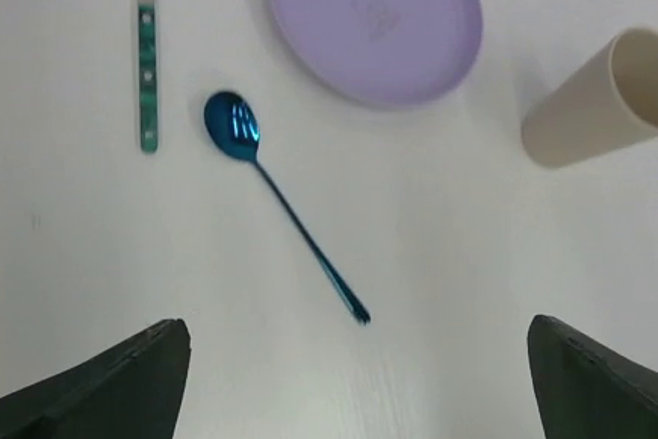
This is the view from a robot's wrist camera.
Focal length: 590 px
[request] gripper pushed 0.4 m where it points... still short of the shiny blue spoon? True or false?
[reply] False
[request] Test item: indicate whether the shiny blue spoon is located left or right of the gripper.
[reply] From what I can see, left.
